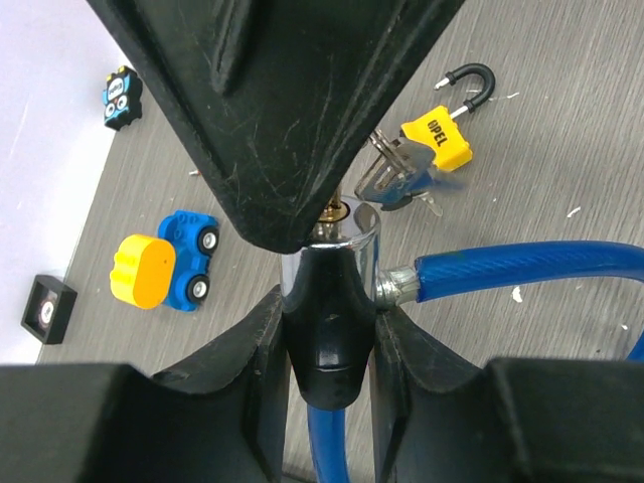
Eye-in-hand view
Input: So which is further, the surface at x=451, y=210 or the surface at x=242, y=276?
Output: the surface at x=242, y=276
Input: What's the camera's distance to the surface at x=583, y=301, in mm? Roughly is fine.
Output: 267 mm
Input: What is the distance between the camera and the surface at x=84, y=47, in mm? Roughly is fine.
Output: 531 mm
